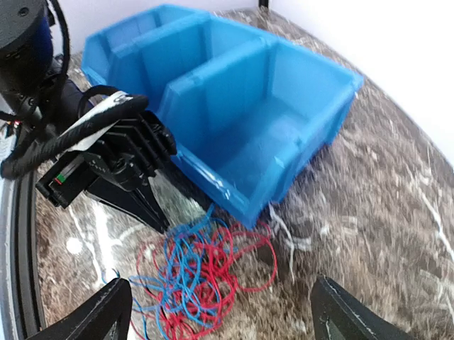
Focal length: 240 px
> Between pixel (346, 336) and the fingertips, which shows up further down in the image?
Pixel (346, 336)
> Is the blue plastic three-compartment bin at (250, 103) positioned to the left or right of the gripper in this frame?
Right
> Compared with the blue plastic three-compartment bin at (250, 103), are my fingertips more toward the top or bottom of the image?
Bottom
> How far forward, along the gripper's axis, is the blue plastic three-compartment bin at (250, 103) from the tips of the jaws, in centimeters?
33cm
